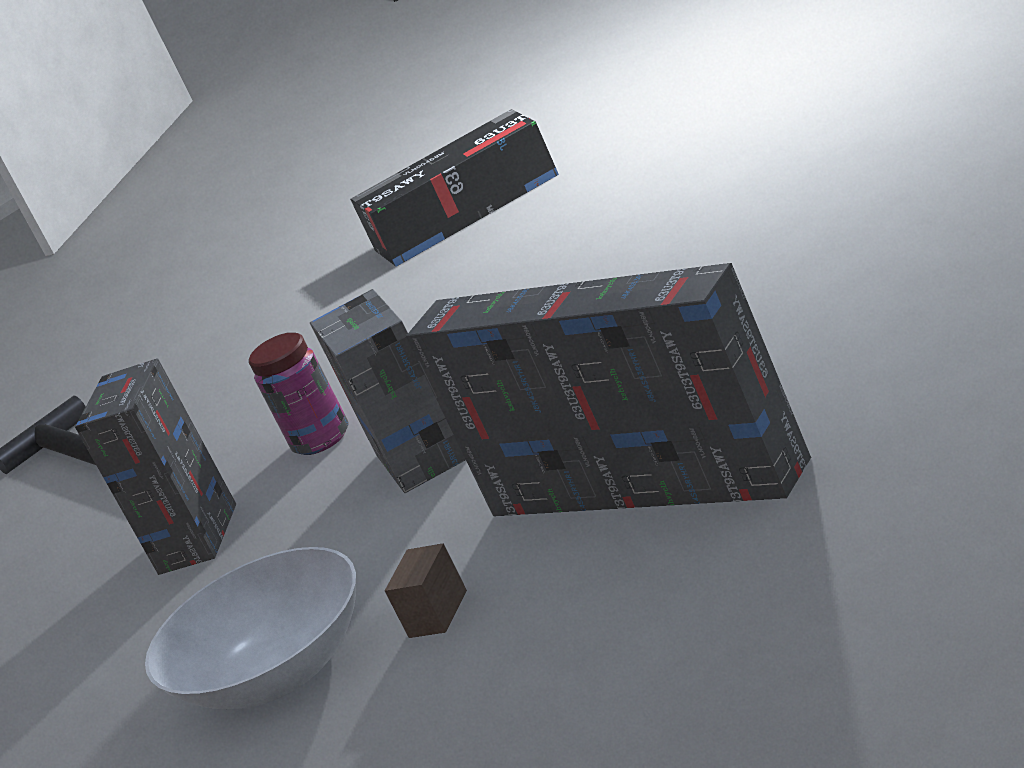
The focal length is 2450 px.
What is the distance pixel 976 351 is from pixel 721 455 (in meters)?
0.242

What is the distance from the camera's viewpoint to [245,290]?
2775 millimetres

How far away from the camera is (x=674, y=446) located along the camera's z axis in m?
1.951

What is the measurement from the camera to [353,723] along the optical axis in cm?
190.1

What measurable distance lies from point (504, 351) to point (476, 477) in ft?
0.484

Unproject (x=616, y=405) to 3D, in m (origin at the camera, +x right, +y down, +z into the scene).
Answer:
(0.083, 0.017, 1.953)

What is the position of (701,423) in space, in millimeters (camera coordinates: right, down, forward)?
(149, 31, 1923)

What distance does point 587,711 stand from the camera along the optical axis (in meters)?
1.788

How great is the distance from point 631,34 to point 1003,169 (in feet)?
2.672

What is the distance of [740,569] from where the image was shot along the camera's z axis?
6.132 ft

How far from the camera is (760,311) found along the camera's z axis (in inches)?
87.51

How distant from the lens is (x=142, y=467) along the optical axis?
2193 millimetres

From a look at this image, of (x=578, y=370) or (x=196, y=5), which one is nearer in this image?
(x=578, y=370)

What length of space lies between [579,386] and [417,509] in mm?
266

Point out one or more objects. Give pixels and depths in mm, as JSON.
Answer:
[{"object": "box", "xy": [388, 390], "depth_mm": 2157}]

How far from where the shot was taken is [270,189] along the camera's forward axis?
303.2 cm

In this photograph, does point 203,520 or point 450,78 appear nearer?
point 203,520
